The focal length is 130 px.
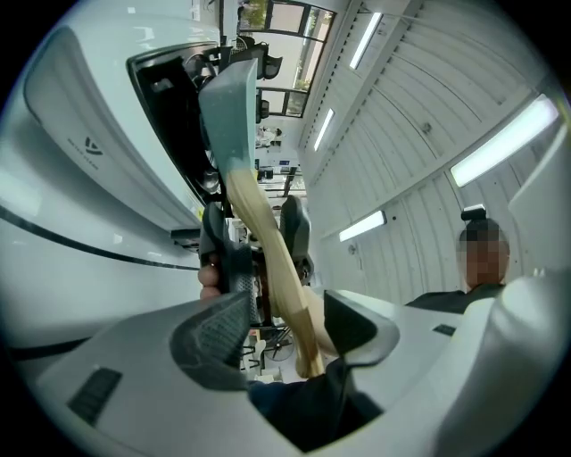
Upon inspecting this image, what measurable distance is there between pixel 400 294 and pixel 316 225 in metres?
3.09

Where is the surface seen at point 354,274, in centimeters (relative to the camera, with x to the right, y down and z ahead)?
(146.5, 101.8, 258.7)

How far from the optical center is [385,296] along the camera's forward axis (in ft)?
5.87

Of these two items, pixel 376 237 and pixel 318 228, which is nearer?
pixel 376 237

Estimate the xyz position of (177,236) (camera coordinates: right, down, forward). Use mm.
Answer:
(-148, 13, 155)

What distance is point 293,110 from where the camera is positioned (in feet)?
11.72

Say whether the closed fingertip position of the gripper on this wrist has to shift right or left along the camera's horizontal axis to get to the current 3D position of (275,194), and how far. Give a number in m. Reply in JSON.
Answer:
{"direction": "left", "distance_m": 0.351}

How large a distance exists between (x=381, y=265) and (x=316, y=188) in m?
3.02

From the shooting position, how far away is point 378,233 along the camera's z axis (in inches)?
78.06

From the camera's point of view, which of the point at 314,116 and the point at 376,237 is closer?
the point at 376,237

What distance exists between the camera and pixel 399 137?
4.471 feet

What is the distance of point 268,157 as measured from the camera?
170.58 inches

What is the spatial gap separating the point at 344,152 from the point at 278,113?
8.954ft

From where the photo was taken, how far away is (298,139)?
4216 mm

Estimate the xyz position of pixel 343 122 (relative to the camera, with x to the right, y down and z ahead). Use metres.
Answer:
(1.205, -2.142, 2.247)

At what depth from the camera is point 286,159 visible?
4.54 metres

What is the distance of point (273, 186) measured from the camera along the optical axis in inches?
172.52

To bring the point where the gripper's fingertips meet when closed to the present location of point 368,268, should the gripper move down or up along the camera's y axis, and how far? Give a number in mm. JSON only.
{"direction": "down", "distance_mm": 725}

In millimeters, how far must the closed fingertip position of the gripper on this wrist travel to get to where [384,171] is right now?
2425

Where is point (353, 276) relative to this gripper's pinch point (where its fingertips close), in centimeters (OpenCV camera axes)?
(145.7, 101.6, 250.9)

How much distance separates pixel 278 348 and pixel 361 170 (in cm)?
438.8

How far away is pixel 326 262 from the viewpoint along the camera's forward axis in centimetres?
380.1

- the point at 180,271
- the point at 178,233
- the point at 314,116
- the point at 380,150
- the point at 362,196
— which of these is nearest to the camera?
the point at 178,233

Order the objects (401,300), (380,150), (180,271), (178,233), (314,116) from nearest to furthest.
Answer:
(178,233)
(180,271)
(401,300)
(380,150)
(314,116)

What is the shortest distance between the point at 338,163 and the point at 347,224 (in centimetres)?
150.2

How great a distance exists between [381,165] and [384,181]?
0.28 meters
